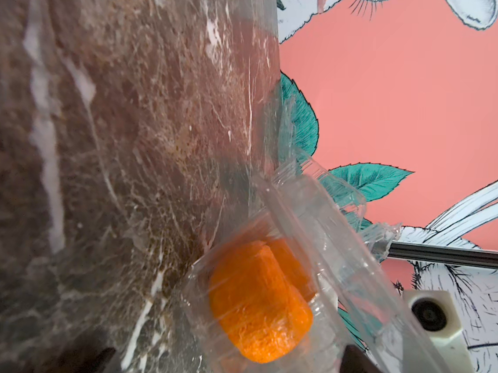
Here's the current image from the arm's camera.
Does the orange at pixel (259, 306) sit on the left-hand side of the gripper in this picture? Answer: no
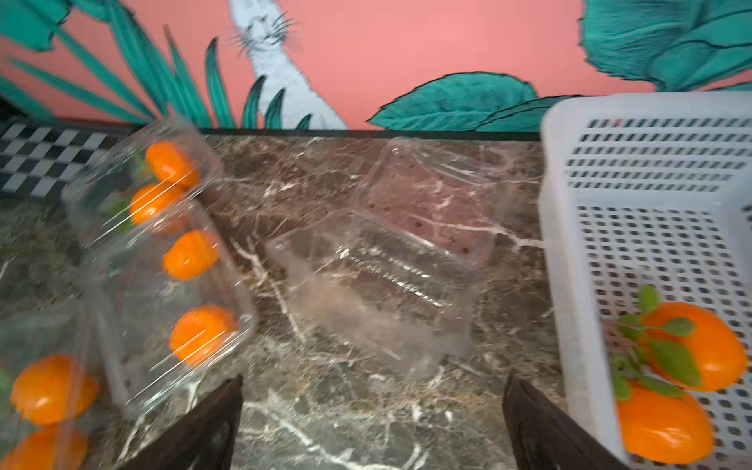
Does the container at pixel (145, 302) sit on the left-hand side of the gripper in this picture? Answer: yes
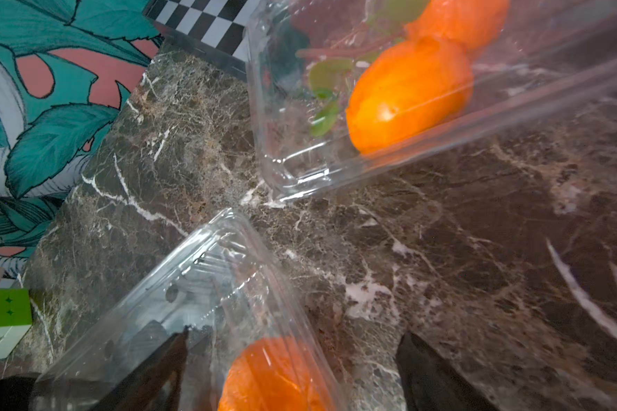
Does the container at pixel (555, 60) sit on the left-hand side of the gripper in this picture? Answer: no
